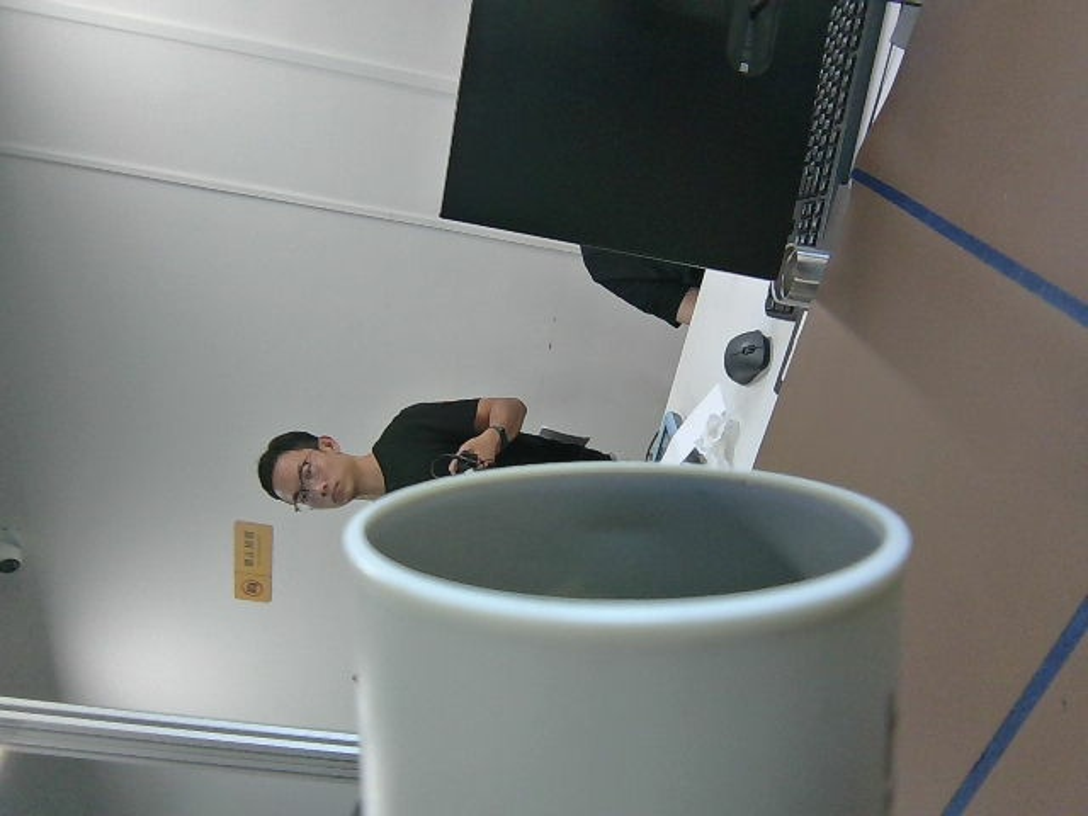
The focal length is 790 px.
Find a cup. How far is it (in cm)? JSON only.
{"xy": [609, 638], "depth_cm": 9.3}
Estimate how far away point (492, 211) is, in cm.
69.2
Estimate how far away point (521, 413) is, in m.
2.139
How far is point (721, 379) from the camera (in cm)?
125.5
